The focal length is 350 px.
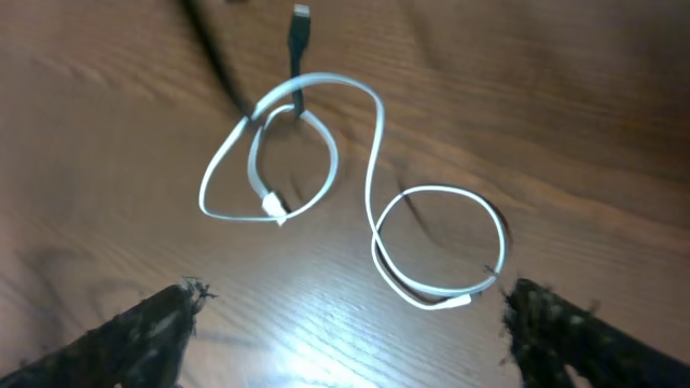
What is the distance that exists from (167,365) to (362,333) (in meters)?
0.218

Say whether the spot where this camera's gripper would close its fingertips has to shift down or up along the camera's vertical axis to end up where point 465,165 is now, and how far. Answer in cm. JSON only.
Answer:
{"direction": "up", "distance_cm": 5.6}

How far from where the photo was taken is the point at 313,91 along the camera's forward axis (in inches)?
12.55

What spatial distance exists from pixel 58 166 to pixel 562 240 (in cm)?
51.2

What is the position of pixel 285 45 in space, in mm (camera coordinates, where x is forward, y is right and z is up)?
(332, -54, 139)

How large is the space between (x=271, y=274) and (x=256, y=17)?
0.818 ft

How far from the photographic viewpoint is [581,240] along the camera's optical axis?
0.248 m

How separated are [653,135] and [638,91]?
0.033 metres

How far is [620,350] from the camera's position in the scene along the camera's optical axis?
0.207 feet

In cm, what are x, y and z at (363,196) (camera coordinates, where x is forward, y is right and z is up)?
(29.6, 1.9, -0.4)

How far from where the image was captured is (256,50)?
34.1 cm

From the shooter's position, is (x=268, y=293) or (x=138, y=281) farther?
(x=138, y=281)

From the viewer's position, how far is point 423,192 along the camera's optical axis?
282mm

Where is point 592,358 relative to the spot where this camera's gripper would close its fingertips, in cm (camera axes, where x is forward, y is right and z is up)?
(-2.5, 5.1, 0.1)

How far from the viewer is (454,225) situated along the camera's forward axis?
10.74 inches

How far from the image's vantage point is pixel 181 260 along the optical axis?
340 millimetres

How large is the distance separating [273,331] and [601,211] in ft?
0.897

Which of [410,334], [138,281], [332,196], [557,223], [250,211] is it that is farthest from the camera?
[138,281]

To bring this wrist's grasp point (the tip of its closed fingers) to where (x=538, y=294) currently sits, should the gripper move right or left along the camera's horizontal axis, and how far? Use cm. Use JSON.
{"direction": "right", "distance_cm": 5.0}

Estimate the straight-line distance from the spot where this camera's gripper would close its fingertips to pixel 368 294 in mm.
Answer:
199

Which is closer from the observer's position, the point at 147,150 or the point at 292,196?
the point at 292,196

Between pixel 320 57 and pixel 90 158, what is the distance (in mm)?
283

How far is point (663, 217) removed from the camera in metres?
0.236

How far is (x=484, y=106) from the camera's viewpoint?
276mm

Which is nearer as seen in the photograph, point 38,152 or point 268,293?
point 268,293

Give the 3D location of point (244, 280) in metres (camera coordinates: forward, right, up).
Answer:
(0.319, -0.089, -0.081)

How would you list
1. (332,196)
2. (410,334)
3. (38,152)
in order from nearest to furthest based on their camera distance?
1. (410,334)
2. (332,196)
3. (38,152)
